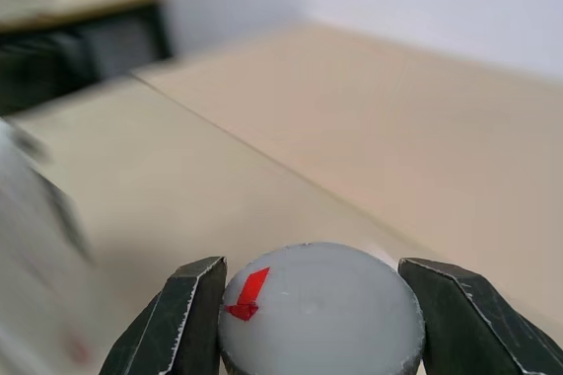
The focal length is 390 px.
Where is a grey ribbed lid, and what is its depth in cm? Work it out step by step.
Pixel: (325, 355)
Edges: (219, 335), (423, 335)
Size in pixels = 423 - 219 = 204 px
Real size ≈ 4.3 cm
Depth = focal length · real size / size in pixels = 390 · 4.3 / 204 = 8.2 cm
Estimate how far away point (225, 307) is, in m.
0.089
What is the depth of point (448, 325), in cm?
7.6
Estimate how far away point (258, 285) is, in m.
0.093
